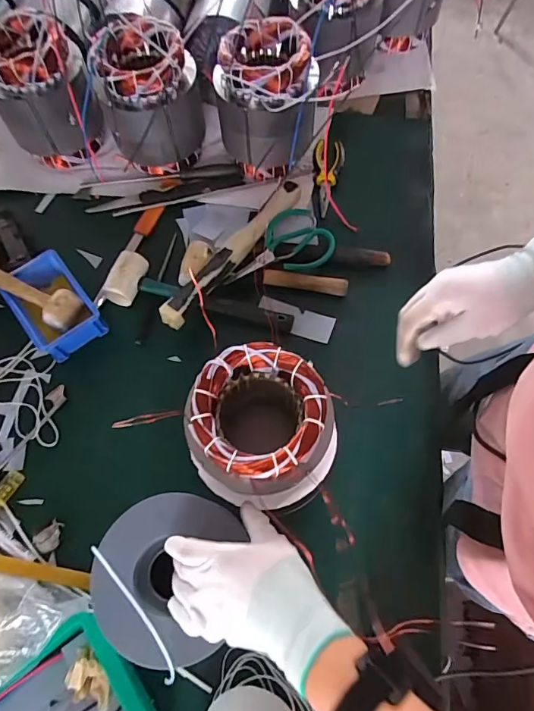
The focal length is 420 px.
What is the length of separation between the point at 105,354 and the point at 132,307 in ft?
0.273

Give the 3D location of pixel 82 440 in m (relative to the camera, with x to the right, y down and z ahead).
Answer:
(-0.266, 0.123, 0.600)

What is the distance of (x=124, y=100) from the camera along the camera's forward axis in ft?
2.094

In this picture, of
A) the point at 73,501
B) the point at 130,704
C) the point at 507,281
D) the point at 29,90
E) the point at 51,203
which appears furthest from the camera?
the point at 51,203

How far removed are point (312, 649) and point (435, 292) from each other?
1.039 feet

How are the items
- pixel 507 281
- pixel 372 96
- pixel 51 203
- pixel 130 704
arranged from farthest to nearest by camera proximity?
pixel 372 96, pixel 51 203, pixel 130 704, pixel 507 281

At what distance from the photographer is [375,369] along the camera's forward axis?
661 mm

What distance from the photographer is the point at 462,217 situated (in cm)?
165.6

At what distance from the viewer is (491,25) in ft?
6.967

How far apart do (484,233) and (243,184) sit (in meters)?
1.236

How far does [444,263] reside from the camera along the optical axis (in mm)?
1566

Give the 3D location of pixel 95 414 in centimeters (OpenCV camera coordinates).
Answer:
(-25.1, 8.6, 61.2)

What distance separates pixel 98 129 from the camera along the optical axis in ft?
2.530

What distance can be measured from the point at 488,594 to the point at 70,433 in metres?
0.554

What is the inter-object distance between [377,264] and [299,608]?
1.666 ft

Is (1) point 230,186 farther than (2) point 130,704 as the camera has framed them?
Yes

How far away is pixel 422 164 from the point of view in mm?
772

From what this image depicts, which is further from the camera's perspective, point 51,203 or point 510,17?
point 510,17

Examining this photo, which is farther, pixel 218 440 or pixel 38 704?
pixel 38 704

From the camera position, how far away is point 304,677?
31.2 cm

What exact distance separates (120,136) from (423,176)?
0.513 metres

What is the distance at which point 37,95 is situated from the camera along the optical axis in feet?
2.150

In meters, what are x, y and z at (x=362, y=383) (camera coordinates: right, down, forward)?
(0.148, 0.045, 0.660)
